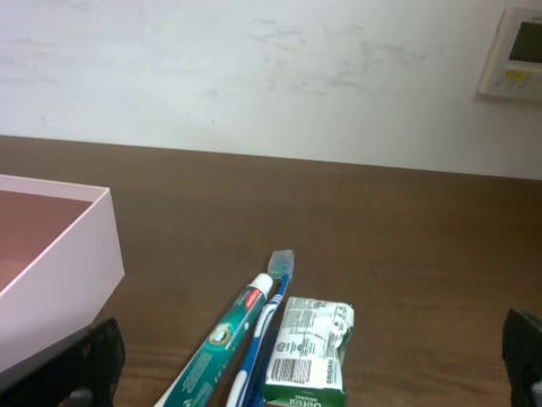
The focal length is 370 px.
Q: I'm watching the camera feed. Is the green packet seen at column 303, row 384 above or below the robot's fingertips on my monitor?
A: The green packet seen at column 303, row 384 appears below the robot's fingertips in the picture.
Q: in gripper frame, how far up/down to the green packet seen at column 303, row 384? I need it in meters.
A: Shift 0.13 meters down.
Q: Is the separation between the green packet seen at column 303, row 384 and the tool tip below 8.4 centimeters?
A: Nope
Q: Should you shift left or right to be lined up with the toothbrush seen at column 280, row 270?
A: Left, judging by the image.
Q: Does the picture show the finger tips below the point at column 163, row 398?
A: Nope.
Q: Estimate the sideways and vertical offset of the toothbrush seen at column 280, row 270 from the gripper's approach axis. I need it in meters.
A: You'd move 0.02 meters left and 0.14 meters down.
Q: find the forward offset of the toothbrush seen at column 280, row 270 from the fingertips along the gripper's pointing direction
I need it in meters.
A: Approximately 0.22 meters.
